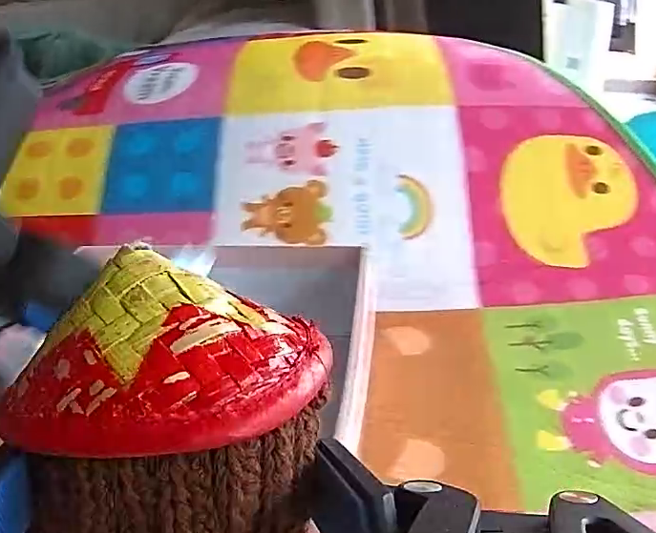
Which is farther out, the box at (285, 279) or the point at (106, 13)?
The point at (106, 13)
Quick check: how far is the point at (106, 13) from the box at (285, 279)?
93.7 centimeters
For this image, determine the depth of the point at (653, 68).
347.0 centimeters
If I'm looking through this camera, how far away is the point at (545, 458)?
36.6 centimeters
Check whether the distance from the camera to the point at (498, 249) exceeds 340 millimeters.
Yes
